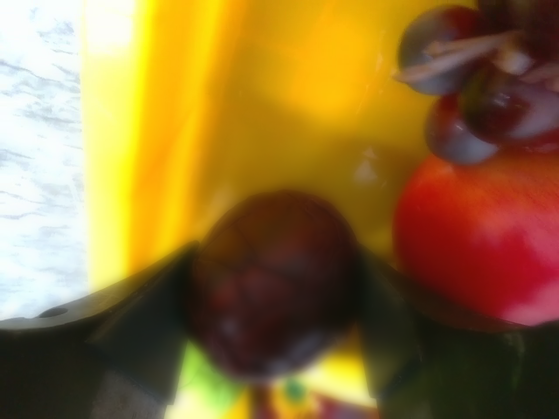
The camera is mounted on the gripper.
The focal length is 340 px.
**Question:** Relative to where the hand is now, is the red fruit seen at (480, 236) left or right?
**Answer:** Right.

